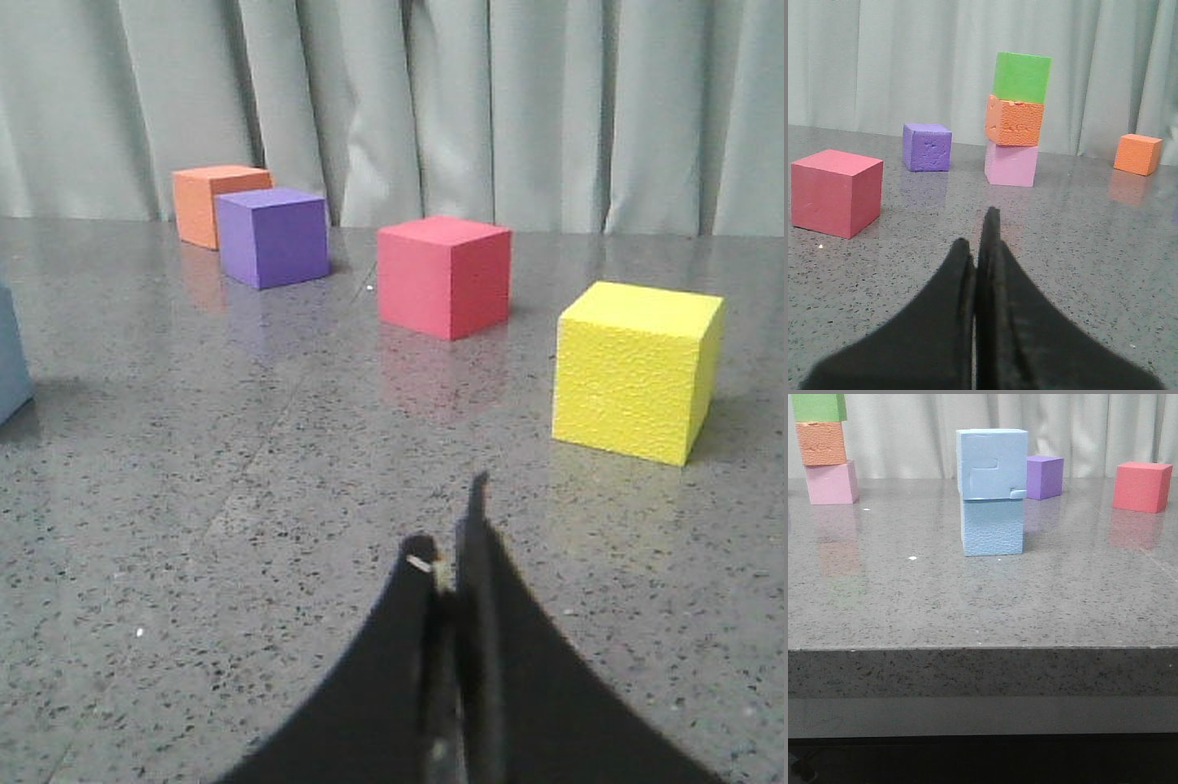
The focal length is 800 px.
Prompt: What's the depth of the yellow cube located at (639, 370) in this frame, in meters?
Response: I'd say 0.332 m.

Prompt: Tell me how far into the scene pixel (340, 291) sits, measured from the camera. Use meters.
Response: 0.582 m from the camera.

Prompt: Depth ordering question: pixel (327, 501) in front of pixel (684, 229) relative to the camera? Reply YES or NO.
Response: YES.

